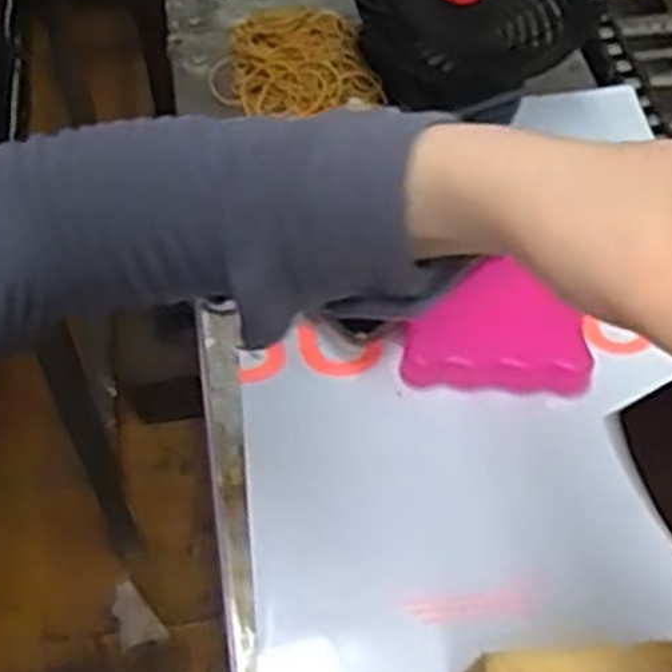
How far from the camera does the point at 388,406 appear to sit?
58.4 cm

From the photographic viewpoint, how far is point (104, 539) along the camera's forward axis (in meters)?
1.313

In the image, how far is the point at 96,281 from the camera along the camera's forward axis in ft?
1.333

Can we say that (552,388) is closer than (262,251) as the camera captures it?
No

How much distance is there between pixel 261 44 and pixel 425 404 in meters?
0.292

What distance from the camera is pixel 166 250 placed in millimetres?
390

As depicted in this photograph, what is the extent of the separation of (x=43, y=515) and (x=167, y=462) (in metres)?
0.180

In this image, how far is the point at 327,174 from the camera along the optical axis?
339 mm

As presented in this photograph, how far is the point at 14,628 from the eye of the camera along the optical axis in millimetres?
1296

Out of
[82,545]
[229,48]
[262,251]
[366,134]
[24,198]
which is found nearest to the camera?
[366,134]

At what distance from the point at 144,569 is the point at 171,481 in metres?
0.113

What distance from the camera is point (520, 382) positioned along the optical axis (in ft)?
1.886

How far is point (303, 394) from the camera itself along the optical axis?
0.584 meters

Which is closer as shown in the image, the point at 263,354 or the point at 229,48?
the point at 263,354

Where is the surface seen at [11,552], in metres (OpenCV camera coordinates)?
(-0.427, 0.283, 1.315)

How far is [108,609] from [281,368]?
31.80 inches

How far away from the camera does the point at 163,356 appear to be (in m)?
1.271

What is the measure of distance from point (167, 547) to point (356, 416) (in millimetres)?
774

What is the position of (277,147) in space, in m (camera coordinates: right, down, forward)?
(-0.021, -0.067, 0.351)

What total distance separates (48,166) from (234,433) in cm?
21.3

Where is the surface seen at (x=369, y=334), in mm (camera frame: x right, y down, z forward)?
(19, -1, 582)

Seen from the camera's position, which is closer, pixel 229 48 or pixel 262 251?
pixel 262 251

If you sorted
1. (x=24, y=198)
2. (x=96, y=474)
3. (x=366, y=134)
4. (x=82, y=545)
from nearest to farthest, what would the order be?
1. (x=366, y=134)
2. (x=24, y=198)
3. (x=96, y=474)
4. (x=82, y=545)
